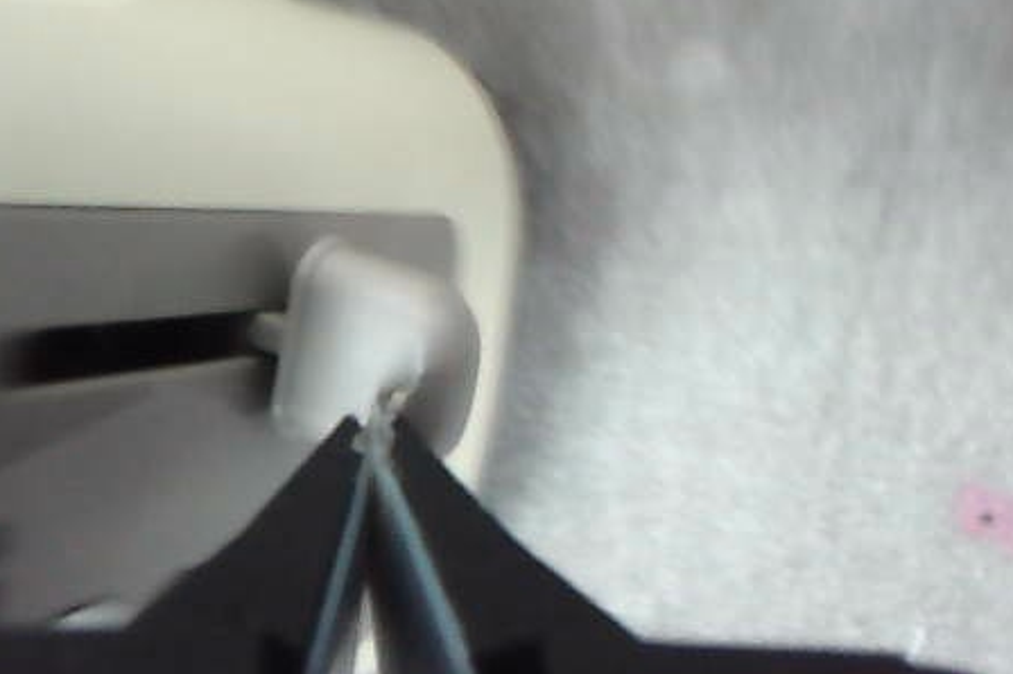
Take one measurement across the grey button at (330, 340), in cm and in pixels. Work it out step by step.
Real size ≈ 3.2 cm
Endpoints: (251, 339), (475, 343)
Size in pixels = √((475 - 251)² + (343 - 339)²) = 224 px
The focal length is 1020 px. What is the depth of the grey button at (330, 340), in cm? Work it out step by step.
Distance = focal length · real size / size in pixels = 1020 · 3.2 / 224 = 14.6 cm
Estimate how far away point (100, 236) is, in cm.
12.0
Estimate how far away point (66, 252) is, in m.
0.116
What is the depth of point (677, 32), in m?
0.203
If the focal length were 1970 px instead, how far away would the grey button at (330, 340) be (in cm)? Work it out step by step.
Distance = focal length · real size / size in pixels = 1970 · 3.2 / 224 = 28.1 cm
